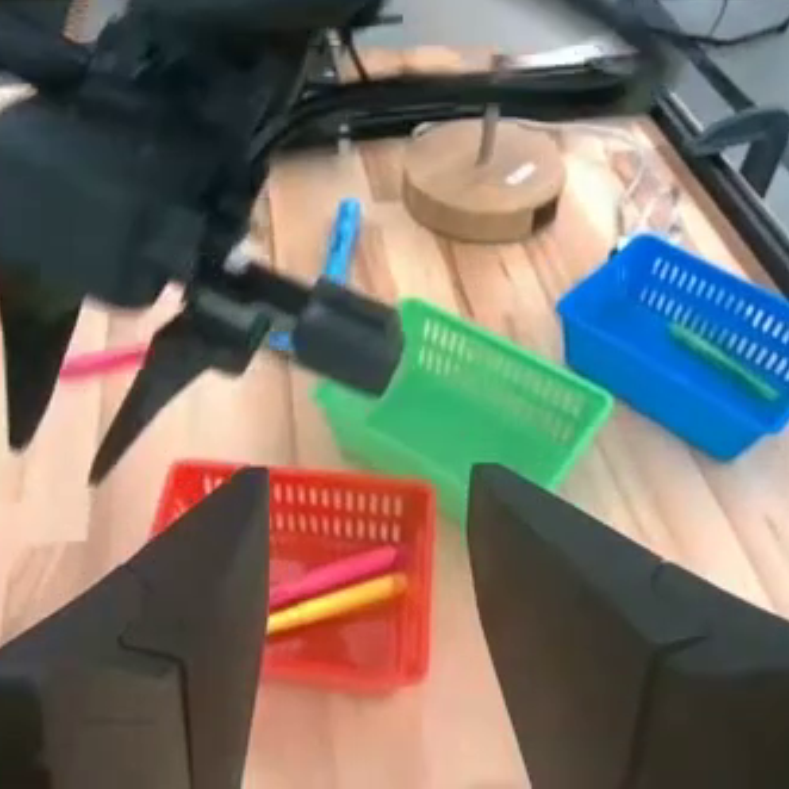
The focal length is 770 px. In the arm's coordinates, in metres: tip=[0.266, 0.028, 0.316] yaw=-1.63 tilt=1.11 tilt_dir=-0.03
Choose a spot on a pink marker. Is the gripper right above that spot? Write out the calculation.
Pink marker: pixel (351, 570)
Going straight down, the gripper lands: below the picture
Gap right in the picture ≈ -0.003 m
Gap up in the picture ≈ 0.153 m
Picture right, in the arm's axes = (cos(yaw), sin(yaw)) = (cos(-1.63), sin(-1.63)) = (-0.059, -0.998)
Picture up, in the arm's axes = (-sin(yaw), cos(yaw)) = (0.998, -0.059)
Move = gap right × picture right + gap up × picture up = -0.003 × (-0.059, -0.998) + 0.153 × (0.998, -0.059) = (0.153, -0.006) m
Target = tip + move = (0.266, 0.028) + (0.153, -0.006) = (0.419, 0.022) m
Distance to move = √(0.153² + (-0.006)²) = 0.153 m
Lined up (within 0.02 m)? 0.153 ≥ 0.02, so no
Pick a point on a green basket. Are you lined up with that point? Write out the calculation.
Green basket: pixel (480, 406)
Going straight down, the gripper lands: below the picture
Gap right in the picture ≈ 0.092 m
Gap up in the picture ≈ 0.281 m
Picture right, in the arm's axes = (cos(yaw), sin(yaw)) = (cos(-1.63), sin(-1.63)) = (-0.059, -0.998)
Picture up, in the arm's axes = (-sin(yaw), cos(yaw)) = (0.998, -0.059)
Move = gap right × picture right + gap up × picture up = 0.092 × (-0.059, -0.998) + 0.281 × (0.998, -0.059) = (0.275, -0.108) m
Target = tip + move = (0.266, 0.028) + (0.275, -0.108) = (0.541, -0.080) m
Distance to move = √(0.275² + (-0.108)²) = 0.295 m
Lined up (within 0.02 m)? 0.295 ≥ 0.02, so no
